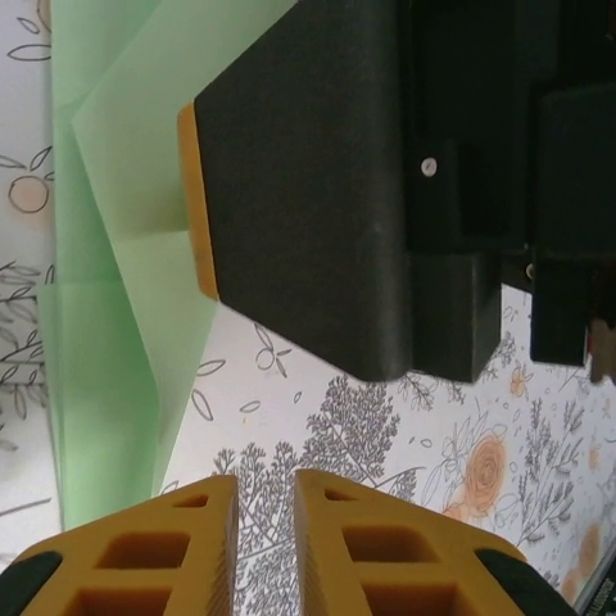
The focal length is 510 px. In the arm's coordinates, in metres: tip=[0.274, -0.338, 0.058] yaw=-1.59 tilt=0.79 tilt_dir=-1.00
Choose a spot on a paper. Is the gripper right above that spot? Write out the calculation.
Paper: at (189, 41)
Going straight down, the gripper lands at: (147, 440)
Offset right in the image ≈ 0.013 m
Offset up in the image ≈ 0.104 m
Image right, in the arm's axes = (cos(yaw), sin(yaw)) = (cos(-1.59), sin(-1.59)) = (-0.019, -1.000)
Image up, in the arm's axes = (-sin(yaw), cos(yaw)) = (1.000, -0.019)
Move = offset right × image right + offset up × image up = 0.013 × (-0.019, -1.000) + 0.104 × (1.000, -0.019) = (0.104, -0.015) m
Goal = tip + move = (0.274, -0.338) + (0.104, -0.015) = (0.378, -0.353) m
Distance to move = √(0.104² + (-0.015)²) = 0.105 m
Lined up (within 0.02 m)? 0.105 ≥ 0.02, so no
